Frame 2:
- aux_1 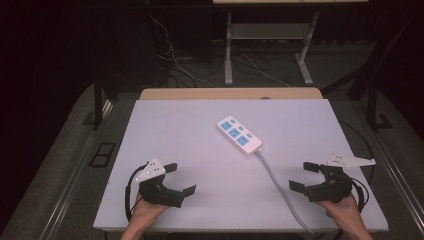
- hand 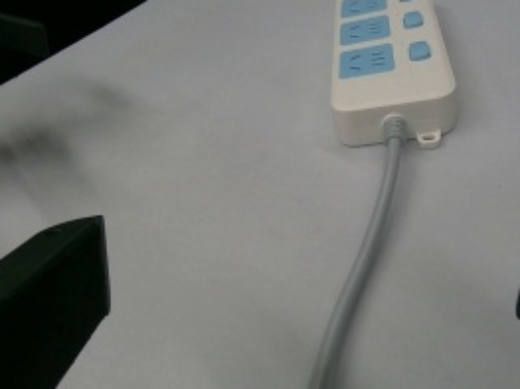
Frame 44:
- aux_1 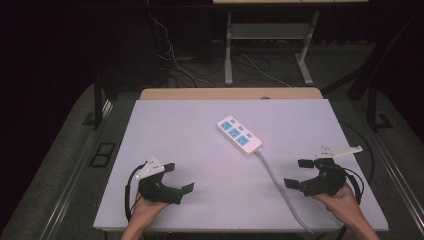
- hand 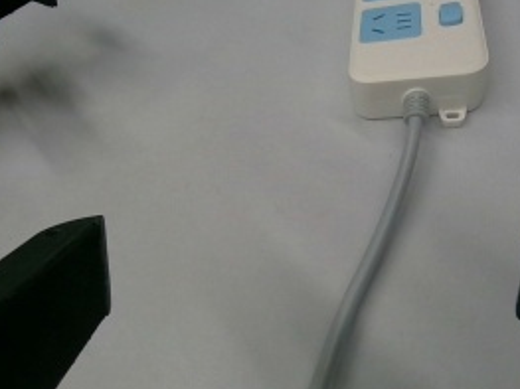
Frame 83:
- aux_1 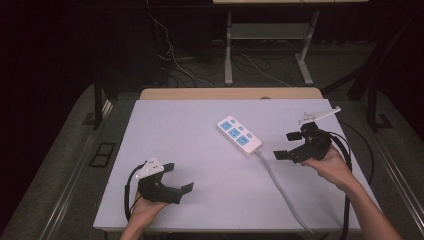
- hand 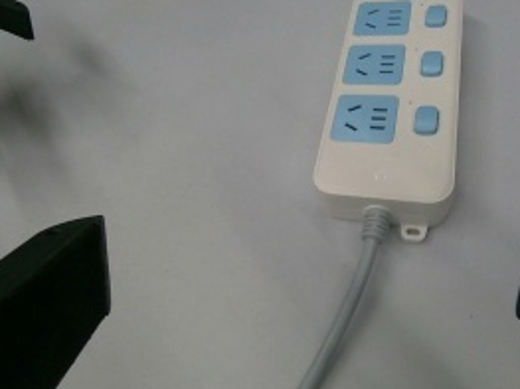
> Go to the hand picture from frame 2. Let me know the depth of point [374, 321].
0.184m
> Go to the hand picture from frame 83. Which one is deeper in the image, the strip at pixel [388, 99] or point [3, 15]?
Point [3, 15]
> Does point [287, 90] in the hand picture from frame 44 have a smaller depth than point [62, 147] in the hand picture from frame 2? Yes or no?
Yes
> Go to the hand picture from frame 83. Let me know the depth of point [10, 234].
0.303m
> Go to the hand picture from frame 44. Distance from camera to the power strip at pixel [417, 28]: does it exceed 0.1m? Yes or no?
Yes
